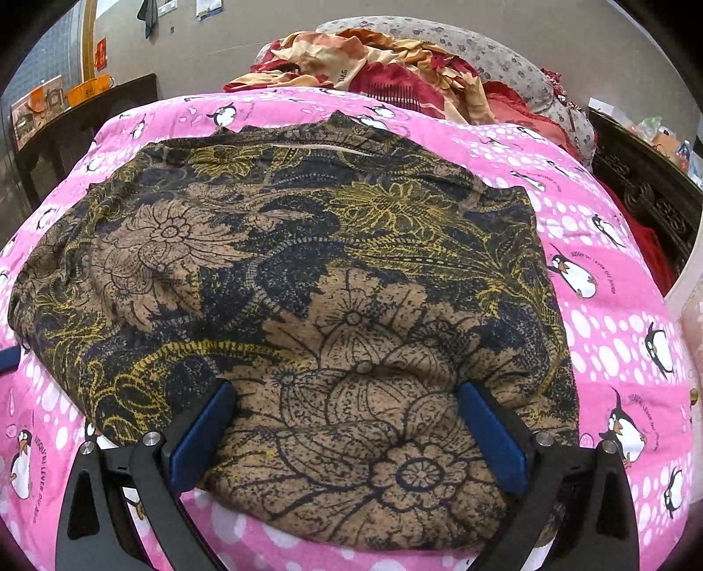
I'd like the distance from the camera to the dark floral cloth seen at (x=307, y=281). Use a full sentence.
The range from the camera to the dark floral cloth seen at (x=307, y=281) is 11.6 cm.
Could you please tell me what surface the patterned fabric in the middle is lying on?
A bed with a pink penguin-print cover.
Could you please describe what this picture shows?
A dark garment or cloth with a tan and yellow floral pattern lies spread on a pink penguin-print bedspread, with two gripper fingers reaching in from the bottom and a bundle of red and tan fabric behind it.
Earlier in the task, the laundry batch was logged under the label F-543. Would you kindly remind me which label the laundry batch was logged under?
F-543.
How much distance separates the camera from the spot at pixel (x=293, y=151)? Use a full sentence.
Looking through the camera, the spot at pixel (x=293, y=151) is about 20.8 cm away.
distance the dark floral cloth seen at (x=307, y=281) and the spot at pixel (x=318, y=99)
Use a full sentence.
The distance of the dark floral cloth seen at (x=307, y=281) from the spot at pixel (x=318, y=99) is about 37.4 cm.
